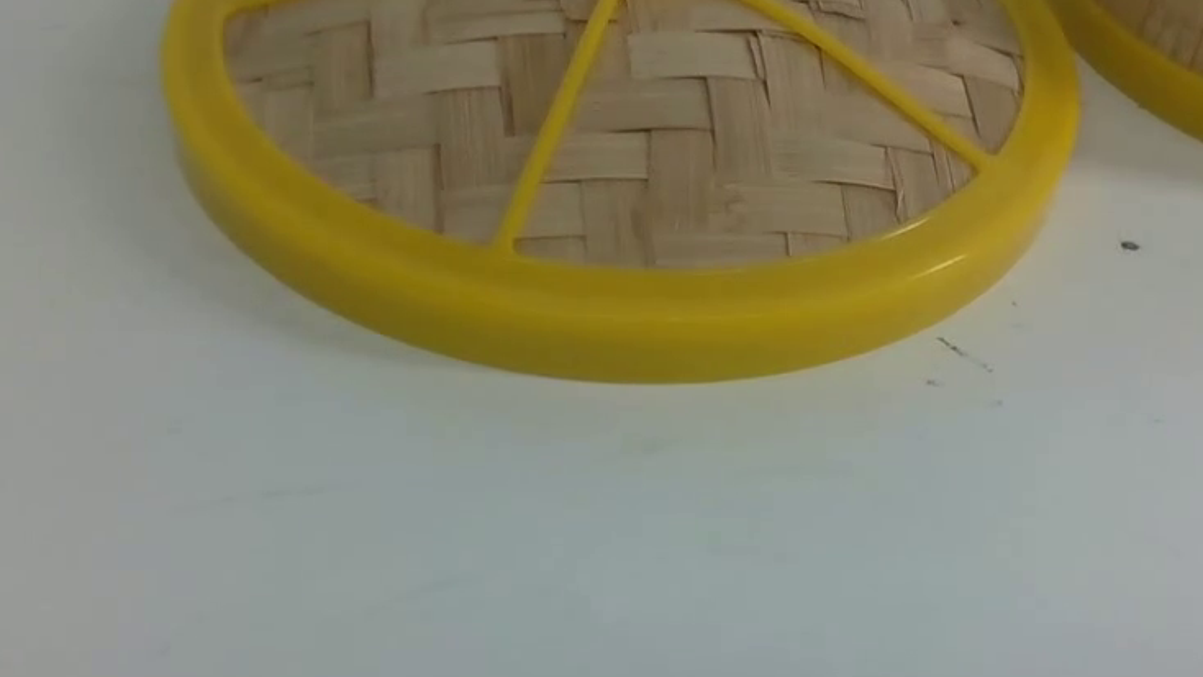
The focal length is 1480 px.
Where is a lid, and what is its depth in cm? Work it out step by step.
Location: (625, 118)
Edges: (176, 121), (1074, 121)
Size in pixels = 1074 - 176 = 898 px
True size ≈ 20.9 cm
Depth = focal length · true size / size in pixels = 1480 · 20.9 / 898 = 34.4 cm
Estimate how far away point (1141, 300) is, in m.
0.343
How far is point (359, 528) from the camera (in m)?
0.271
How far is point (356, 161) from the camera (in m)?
0.313
